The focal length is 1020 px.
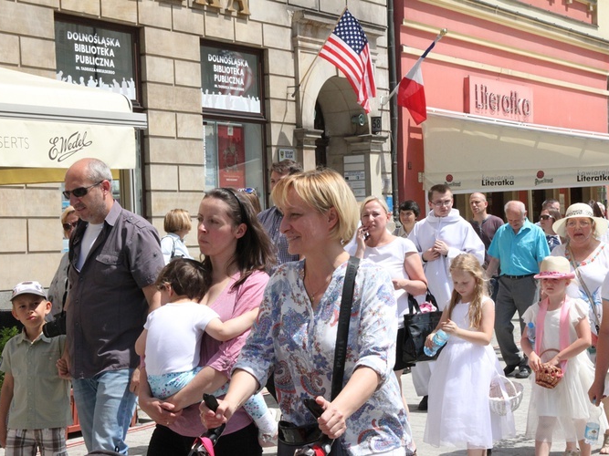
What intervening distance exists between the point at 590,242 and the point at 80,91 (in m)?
4.16

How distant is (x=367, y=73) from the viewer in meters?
17.6

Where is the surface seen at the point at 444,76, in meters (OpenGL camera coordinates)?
(2.95, 3.21, -21.58)

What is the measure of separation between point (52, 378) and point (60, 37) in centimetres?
795

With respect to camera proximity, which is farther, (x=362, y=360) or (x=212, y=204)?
(x=212, y=204)

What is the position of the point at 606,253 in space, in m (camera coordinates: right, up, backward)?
(2.46, -0.20, -8.29)

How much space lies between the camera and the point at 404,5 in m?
19.9

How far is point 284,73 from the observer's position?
16.8 meters

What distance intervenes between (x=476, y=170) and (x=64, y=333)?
14.7 meters

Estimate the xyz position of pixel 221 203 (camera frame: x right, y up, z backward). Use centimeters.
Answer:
(-37, 11, -461)

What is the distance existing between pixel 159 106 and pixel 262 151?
8.83 ft

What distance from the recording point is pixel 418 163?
20.7 m

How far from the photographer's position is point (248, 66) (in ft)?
53.7

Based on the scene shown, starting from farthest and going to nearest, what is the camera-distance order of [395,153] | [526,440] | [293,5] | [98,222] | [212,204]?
[395,153] → [293,5] → [526,440] → [98,222] → [212,204]

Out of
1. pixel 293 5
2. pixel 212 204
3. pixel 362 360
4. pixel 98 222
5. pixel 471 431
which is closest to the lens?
pixel 362 360

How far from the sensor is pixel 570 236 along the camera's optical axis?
8.19 metres

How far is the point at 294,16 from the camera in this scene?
16.9 metres

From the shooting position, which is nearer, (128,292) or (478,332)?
(128,292)

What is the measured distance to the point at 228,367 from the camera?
437 cm

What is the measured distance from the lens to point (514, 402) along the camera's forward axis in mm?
7144

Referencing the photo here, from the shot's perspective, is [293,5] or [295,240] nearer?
[295,240]

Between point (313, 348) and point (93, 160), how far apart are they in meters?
2.35

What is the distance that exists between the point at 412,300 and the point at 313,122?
1031 centimetres
